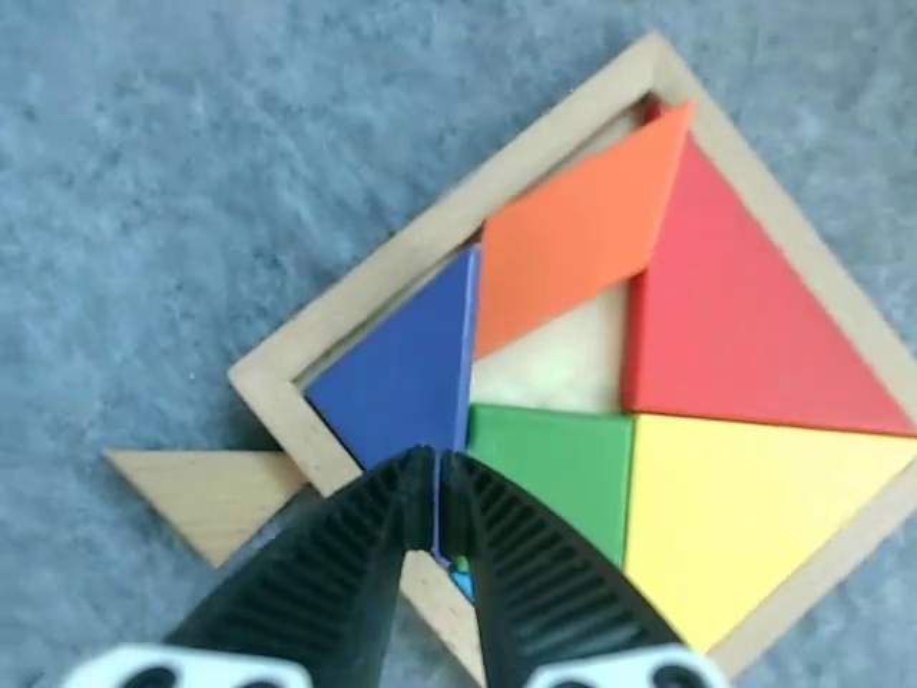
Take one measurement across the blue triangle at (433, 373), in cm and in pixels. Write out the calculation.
True size ≈ 2.7 cm
Edges: (386, 316), (468, 414)
Size in pixels = √((468 − 386)² + (414 − 316)²) = 128 px
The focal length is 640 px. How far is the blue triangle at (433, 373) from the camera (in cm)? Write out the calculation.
Depth = focal length × true size ÷ size in pixels = 640 × 2.7 ÷ 128 = 13.5 cm
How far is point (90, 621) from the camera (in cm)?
14.7
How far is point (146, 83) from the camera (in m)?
0.149
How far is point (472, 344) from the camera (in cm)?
13.1
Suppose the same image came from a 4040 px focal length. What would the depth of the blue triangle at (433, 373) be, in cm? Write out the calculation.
Depth = focal length × true size ÷ size in pixels = 4040 × 2.7 ÷ 128 = 85.2 cm
